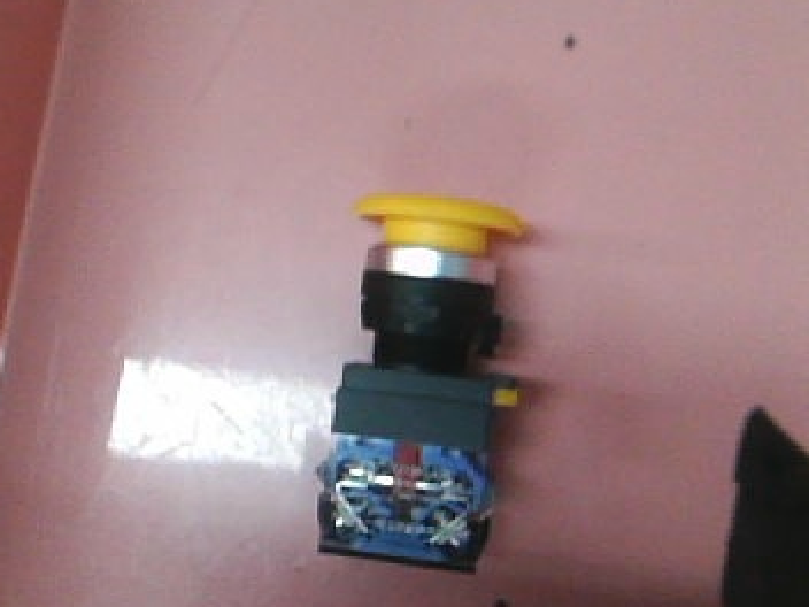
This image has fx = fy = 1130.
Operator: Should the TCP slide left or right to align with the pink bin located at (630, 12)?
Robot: Right
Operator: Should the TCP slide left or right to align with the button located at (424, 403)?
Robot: Right
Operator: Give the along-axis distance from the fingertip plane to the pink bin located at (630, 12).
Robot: Around 17.4 cm
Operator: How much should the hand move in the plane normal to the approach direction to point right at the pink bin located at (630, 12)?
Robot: 6.9 cm to the right / 2.6 cm up
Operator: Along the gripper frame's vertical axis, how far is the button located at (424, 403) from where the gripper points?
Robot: 4.2 cm down
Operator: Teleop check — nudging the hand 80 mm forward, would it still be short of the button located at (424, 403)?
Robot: Yep
